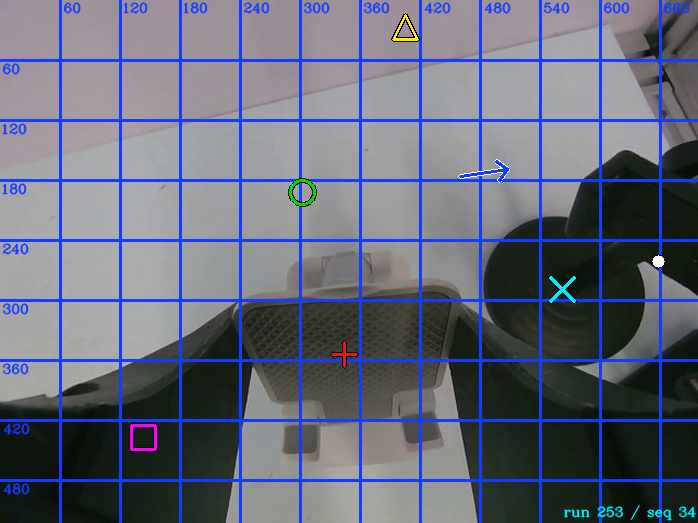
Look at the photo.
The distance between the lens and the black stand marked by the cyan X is 0.305 m.
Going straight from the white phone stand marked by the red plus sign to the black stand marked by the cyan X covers 0.225 m.
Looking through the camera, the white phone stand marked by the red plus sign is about 0.140 m away.
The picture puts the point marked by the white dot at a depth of 0.163 m.
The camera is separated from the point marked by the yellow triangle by 0.337 m.
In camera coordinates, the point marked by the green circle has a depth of 0.357 m.
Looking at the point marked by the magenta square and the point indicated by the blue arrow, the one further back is the point indicated by the blue arrow.
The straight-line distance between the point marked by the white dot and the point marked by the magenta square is 0.181 m.
